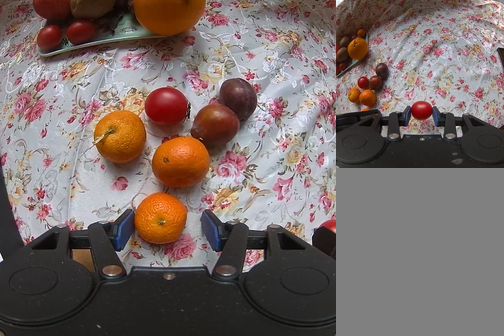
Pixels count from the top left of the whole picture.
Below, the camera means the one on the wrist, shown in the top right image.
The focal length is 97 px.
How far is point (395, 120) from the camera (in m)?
0.077
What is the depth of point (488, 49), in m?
0.226
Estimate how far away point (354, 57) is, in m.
0.217
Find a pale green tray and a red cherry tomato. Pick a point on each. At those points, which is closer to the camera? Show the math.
Pale green tray: at (354, 62), depth ≈ 26.4 cm
Red cherry tomato: at (421, 110), depth ≈ 12.0 cm
Depths: 12.0 < 26.4
Closer to the camera: red cherry tomato
